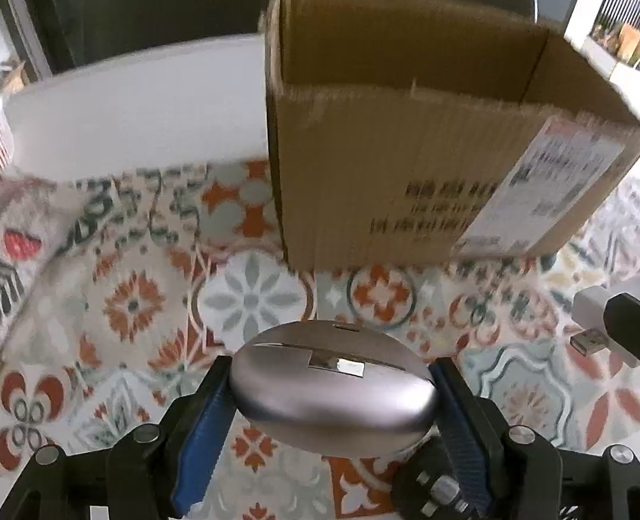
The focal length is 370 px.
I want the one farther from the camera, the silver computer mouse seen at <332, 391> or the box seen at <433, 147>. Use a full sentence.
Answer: Of the silver computer mouse seen at <332, 391> and the box seen at <433, 147>, the one with the larger depth is the box.
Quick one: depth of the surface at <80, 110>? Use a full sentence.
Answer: The distance between the lens and the surface at <80, 110> is 39.3 centimetres.
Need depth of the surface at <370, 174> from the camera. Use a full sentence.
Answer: From the viewpoint of this photo, the surface at <370, 174> is 18.0 centimetres away.
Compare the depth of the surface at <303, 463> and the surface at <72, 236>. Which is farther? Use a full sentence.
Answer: Ranking the surface at <303, 463> and the surface at <72, 236> by depth, the farther comes out as the surface at <72, 236>.
